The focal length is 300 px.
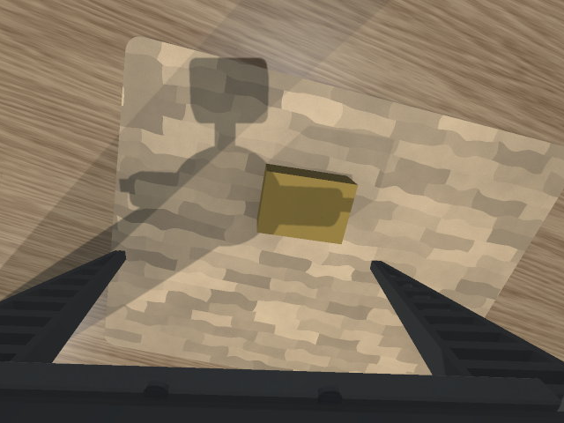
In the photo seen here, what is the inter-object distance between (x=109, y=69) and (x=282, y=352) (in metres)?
0.303

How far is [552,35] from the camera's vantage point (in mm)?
229

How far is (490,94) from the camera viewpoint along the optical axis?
239 mm

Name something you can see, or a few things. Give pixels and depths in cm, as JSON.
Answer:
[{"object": "block", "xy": [305, 204], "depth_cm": 22.6}]

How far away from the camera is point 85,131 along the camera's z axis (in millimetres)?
223

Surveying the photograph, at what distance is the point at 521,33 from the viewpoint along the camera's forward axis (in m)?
0.226

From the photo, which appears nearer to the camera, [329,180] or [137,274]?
[329,180]

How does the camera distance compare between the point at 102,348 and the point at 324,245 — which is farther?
the point at 102,348

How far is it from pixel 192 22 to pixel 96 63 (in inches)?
3.06

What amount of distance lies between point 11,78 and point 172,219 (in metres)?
0.158

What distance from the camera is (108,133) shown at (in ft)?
0.739

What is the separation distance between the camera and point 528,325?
1.056 feet

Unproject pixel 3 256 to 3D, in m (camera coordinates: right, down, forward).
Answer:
(-0.258, 0.042, 0.254)

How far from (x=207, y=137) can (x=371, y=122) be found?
12.9 centimetres

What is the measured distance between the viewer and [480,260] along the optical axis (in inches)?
11.41

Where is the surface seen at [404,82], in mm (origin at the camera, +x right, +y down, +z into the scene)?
(91, -97, 231)

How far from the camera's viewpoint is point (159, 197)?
0.245m
